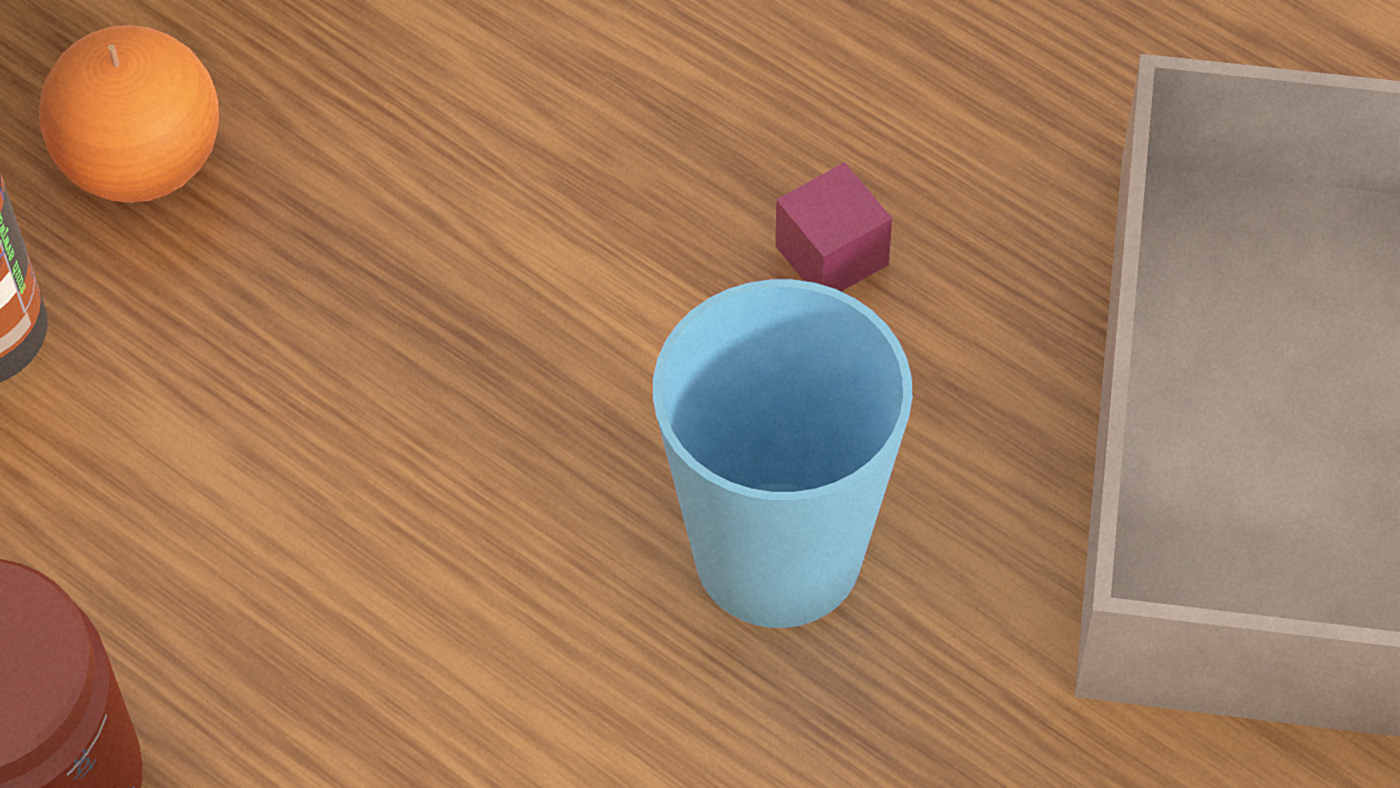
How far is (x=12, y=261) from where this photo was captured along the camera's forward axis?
3.728 ft

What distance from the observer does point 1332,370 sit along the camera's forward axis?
1171 millimetres

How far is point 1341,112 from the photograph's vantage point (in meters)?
1.174

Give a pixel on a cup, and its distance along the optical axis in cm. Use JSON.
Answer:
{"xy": [781, 427], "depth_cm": 112.1}

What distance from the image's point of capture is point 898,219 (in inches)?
47.68

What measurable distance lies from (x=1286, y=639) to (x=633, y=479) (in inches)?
9.63

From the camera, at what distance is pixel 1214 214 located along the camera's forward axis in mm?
1207

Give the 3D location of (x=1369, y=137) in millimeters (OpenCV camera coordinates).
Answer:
(248, -95, 1184)

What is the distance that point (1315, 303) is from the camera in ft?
3.891

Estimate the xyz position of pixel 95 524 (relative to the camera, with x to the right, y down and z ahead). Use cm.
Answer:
(-21.6, 4.7, 114.5)

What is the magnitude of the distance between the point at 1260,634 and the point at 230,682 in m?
0.353

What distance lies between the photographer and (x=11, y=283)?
1141 mm

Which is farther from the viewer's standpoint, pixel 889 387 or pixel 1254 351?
pixel 1254 351

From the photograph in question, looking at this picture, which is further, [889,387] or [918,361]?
[918,361]

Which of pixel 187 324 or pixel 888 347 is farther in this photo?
pixel 187 324

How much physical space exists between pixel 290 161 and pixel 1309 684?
1.427 ft

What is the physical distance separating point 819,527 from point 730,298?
0.082 m

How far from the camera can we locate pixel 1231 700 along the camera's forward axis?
3.580 ft
